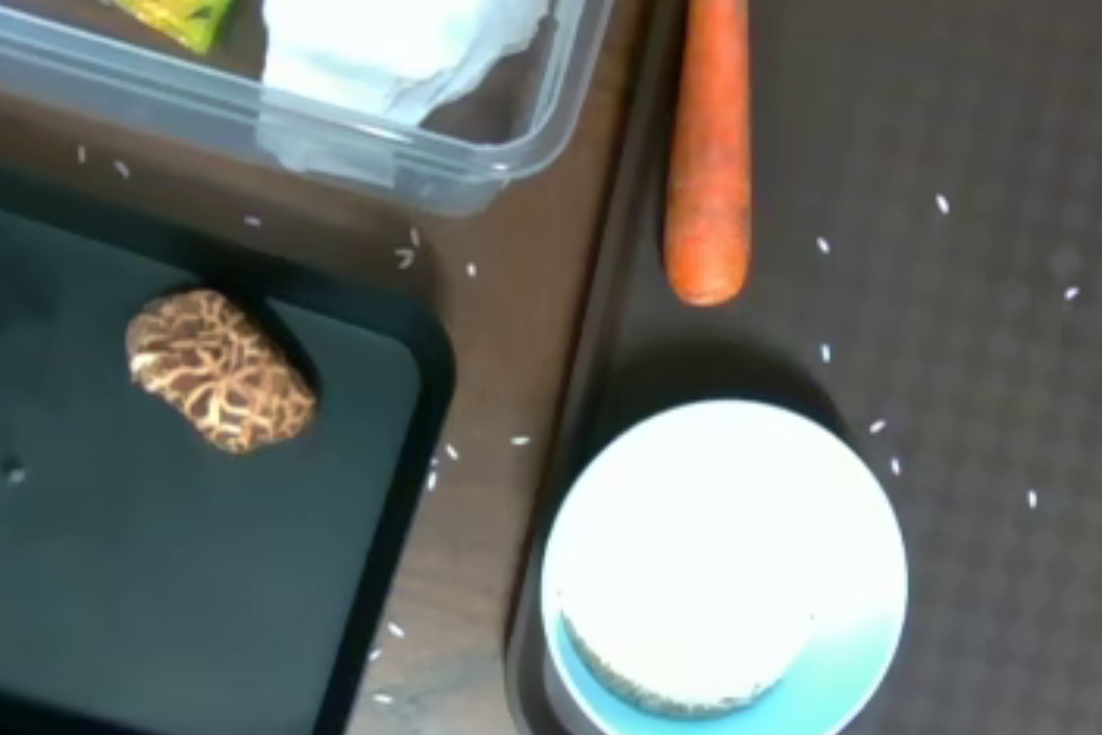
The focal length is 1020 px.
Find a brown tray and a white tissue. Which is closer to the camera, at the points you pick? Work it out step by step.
Brown tray: pixel (975, 64), depth ≈ 37.3 cm
White tissue: pixel (399, 14), depth ≈ 32.9 cm
Depths: 32.9 < 37.3
Answer: white tissue
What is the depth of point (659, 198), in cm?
36.3
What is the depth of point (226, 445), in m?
0.34
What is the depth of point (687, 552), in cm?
35.5
